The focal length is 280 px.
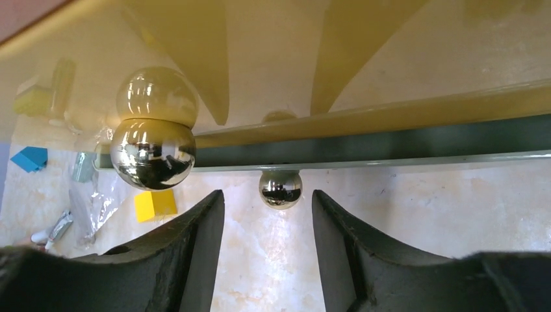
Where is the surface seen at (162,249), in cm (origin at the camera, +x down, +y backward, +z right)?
(2.4, -7.4, -3.0)

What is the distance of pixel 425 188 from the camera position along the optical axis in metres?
0.17

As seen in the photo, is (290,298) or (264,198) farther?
(290,298)

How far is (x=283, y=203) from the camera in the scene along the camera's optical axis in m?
0.14

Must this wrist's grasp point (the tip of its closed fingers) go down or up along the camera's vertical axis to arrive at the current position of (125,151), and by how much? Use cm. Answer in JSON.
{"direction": "up", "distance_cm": 2.2}

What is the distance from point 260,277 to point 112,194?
20.0cm

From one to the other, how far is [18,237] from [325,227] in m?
0.53

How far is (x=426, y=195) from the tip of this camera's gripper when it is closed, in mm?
94

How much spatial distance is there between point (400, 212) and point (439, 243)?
2.6cm

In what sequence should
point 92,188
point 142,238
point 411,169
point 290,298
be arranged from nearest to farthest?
1. point 142,238
2. point 411,169
3. point 290,298
4. point 92,188

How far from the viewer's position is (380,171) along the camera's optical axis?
0.18 meters

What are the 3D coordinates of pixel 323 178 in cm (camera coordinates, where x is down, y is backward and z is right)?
(1.4, -19.7, 3.3)

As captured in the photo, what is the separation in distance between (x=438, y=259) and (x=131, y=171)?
81mm

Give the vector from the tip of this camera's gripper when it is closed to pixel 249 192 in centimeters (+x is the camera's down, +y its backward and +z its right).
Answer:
(0.8, -7.7, -1.7)

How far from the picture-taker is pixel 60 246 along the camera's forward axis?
0.36 m

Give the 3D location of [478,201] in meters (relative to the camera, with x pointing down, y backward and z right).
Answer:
(0.024, -0.152, 0.111)

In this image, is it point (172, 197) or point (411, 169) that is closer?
point (411, 169)

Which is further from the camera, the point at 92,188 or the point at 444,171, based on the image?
the point at 92,188

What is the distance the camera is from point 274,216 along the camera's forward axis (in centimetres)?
21.3

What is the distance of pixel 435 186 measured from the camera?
16.3cm

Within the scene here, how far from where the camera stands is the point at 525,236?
0.14 metres

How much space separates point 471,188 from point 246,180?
0.15 meters

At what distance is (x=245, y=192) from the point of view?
228mm

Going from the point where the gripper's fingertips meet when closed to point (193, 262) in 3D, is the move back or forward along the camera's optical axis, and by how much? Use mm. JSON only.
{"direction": "back", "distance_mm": 61}

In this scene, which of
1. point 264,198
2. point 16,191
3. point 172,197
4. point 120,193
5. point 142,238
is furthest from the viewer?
point 16,191

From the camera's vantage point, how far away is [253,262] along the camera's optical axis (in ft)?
0.72

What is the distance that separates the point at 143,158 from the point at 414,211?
15.3 centimetres
